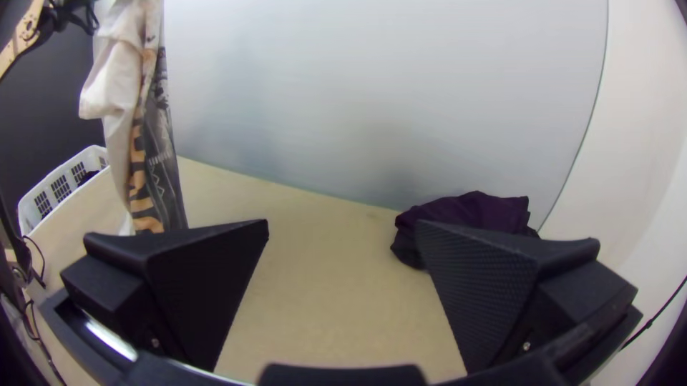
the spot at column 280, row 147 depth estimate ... 74.6 cm
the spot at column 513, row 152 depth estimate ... 57.0 cm
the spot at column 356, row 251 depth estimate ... 47.1 cm
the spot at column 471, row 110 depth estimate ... 55.6 cm
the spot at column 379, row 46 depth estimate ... 54.5 cm
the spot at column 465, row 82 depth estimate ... 53.0 cm
